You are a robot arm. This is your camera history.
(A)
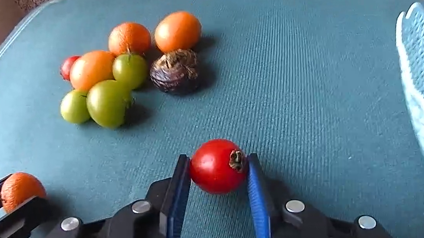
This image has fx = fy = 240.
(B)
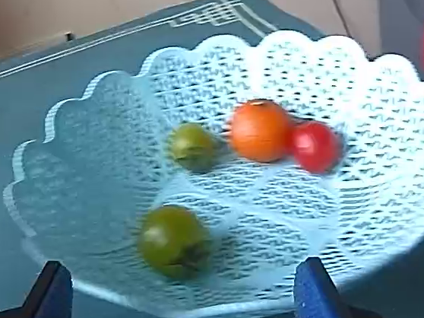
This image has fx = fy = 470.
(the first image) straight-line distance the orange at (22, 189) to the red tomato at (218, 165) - 4.9 in
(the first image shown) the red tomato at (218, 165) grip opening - 1.1 in
